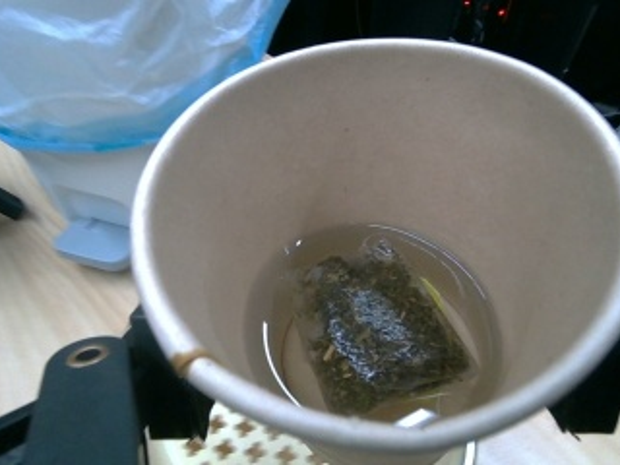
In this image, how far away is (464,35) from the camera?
5.694ft

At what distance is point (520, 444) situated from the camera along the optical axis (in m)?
0.268

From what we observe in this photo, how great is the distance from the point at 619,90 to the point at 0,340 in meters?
2.232

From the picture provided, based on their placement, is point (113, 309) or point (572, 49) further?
point (572, 49)

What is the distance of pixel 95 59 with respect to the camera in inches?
8.95

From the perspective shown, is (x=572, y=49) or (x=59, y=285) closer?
(x=59, y=285)

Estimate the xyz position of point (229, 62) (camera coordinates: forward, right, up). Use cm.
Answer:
(26.0, -4.9, 10.4)

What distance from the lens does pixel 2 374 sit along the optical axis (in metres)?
0.302

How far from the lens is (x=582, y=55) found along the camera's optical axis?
5.686 ft

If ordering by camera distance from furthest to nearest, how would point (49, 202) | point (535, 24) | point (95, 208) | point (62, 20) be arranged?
point (535, 24)
point (49, 202)
point (95, 208)
point (62, 20)

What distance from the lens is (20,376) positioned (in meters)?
0.300

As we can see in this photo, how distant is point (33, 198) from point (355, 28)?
141.5cm

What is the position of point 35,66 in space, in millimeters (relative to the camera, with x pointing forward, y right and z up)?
(231, -147, 89)

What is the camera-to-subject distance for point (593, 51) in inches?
67.22

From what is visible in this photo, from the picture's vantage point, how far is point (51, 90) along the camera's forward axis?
0.241 metres

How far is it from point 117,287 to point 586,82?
2125 millimetres

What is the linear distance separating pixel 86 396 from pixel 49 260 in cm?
37.2
